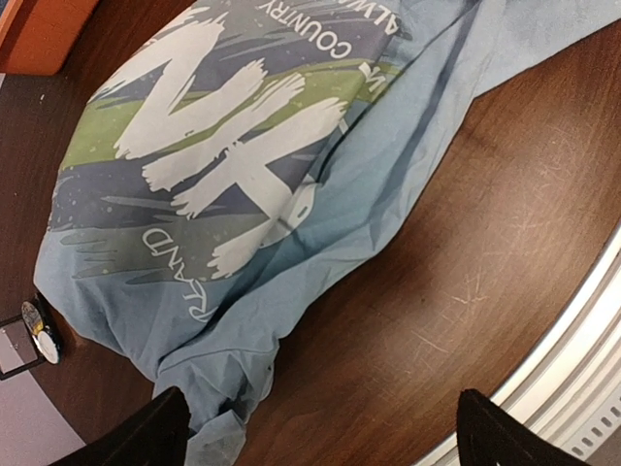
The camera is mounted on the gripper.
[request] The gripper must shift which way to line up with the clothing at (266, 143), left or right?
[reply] Left.
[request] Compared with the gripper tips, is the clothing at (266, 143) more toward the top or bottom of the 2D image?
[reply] Top.
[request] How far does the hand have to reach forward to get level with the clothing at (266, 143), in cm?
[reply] About 10.9 cm.
